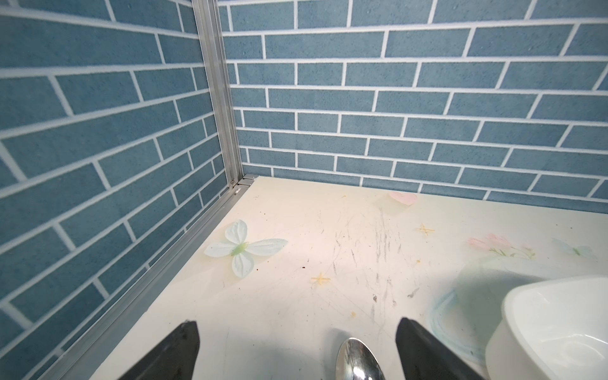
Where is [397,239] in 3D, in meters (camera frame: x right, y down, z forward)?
(0.145, 0.056, 0.314)

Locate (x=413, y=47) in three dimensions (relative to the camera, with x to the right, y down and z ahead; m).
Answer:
(0.189, -0.233, 0.350)

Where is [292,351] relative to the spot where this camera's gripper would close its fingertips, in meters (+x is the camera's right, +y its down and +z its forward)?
(-0.006, 0.082, 0.102)

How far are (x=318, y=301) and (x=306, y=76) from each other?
1.211 ft

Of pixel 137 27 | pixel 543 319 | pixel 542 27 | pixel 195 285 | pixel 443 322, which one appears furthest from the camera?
pixel 542 27

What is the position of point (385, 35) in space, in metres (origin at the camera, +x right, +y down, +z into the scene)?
(0.143, -0.252, 0.352)

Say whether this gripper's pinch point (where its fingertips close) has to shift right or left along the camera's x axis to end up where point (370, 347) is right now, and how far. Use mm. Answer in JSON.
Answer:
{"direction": "right", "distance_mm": 67}

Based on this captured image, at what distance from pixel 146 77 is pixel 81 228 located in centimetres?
20.3

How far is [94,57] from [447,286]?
47.1cm

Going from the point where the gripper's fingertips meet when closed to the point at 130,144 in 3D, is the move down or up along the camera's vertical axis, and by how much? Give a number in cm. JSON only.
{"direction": "up", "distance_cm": 11.9}

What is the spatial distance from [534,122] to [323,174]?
37.0 centimetres

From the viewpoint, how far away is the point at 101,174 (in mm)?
256

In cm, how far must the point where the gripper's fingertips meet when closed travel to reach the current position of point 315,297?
15.7

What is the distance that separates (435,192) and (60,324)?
600 millimetres

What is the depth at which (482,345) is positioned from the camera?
19.8 centimetres

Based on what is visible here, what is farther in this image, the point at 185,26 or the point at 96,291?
the point at 185,26

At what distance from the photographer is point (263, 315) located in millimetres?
226

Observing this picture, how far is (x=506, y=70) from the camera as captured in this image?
0.335 m

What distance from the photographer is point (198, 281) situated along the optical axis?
10.27 inches

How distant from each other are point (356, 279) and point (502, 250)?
0.219 m

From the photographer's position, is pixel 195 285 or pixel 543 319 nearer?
pixel 543 319

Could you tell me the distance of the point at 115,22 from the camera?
256mm

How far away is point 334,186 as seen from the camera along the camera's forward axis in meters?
0.450

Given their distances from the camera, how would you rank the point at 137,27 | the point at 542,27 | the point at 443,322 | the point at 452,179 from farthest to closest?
1. the point at 452,179
2. the point at 542,27
3. the point at 137,27
4. the point at 443,322

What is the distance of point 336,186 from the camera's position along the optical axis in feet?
1.478

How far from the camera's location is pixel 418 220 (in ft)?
1.151

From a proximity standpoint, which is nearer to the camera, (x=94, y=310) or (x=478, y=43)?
(x=94, y=310)
